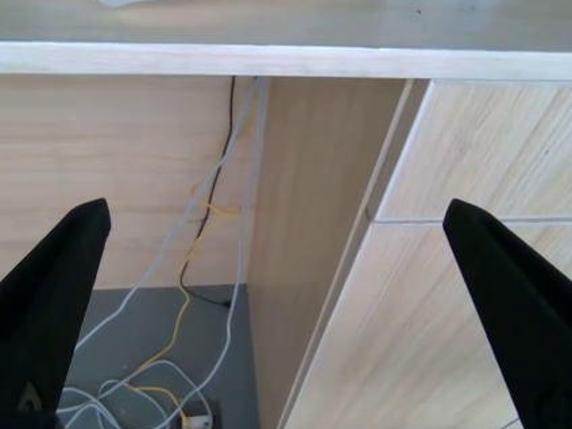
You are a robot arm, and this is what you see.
distance from camera to point <452, 93> in cm? 30.4 cm
distance from camera to point <27, 382> in cm? 7.5 cm
distance from camera to point <551, 235> in cm? 47.5 cm
distance from camera to point <436, 192> in cm? 38.5 cm
distance from camera to point <124, 89> in cm? 78.0 cm
distance from camera to point <283, 58> in cm? 26.4 cm
Looking at this photo, what's the depth of point <155, 348> in cm? 108.2 cm
Find the real distance, not the image one, between point <124, 89> and point <551, 235>. I need it in cm. 68.3 cm
